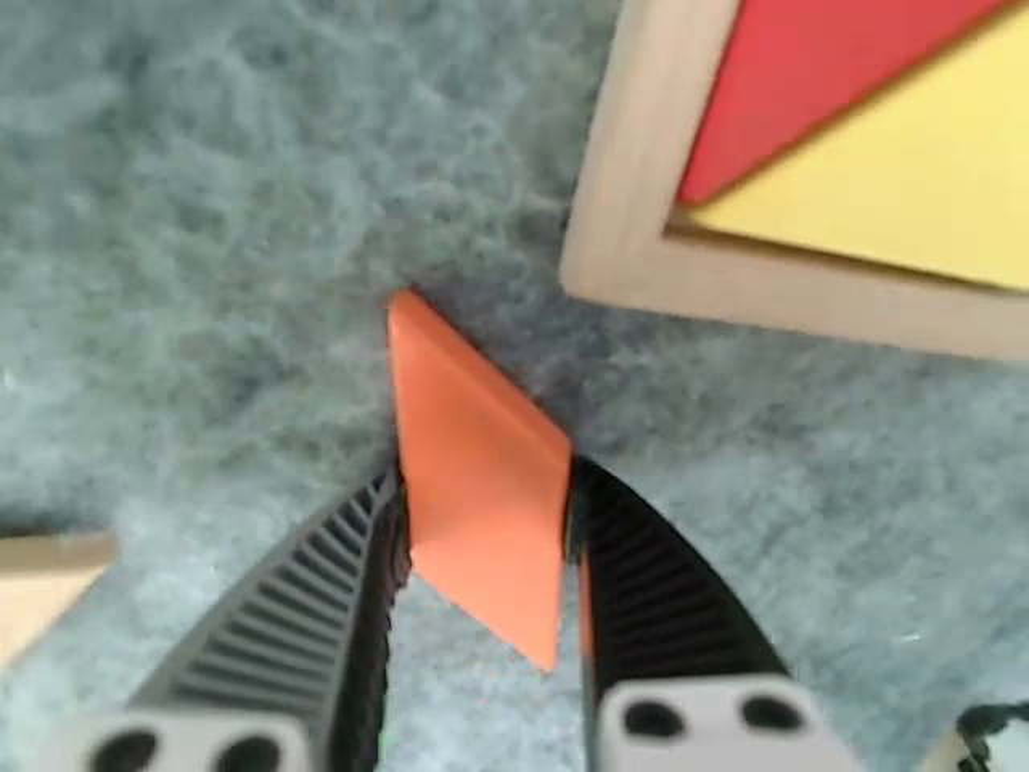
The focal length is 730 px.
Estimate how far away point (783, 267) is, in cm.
9.0
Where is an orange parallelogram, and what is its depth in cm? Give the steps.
Pixel: (479, 467)
Edges: (408, 486), (570, 471)
Span in the image = √((570 - 408)² + (486 - 471)²) = 163 px
Actual span ≈ 2.4 cm
Distance from the camera = focal length · actual span / span in the image = 730 · 2.4 / 163 = 10.7 cm
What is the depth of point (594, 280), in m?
0.089
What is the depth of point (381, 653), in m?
0.094
